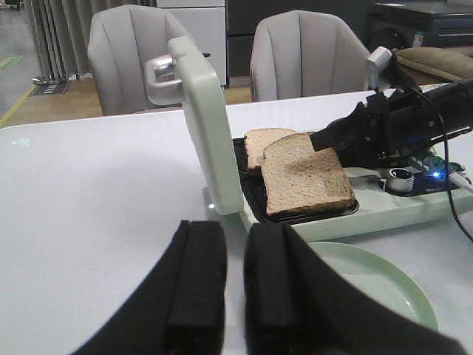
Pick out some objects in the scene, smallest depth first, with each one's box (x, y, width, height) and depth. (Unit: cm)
1. green plate: [308, 242, 130, 89]; 42.4 cm
2. gray chair: [250, 10, 120, 91]; 144.4 cm
3. gray chair: [88, 5, 103, 110]; 161.7 cm

